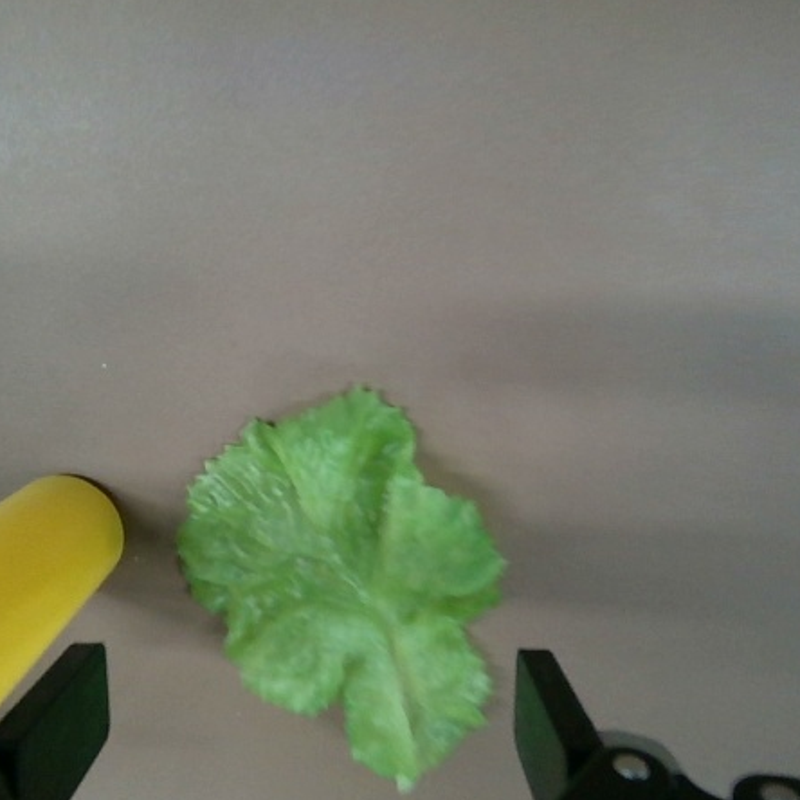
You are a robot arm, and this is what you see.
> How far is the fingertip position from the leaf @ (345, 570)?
Around 0.105 m, I'd say.
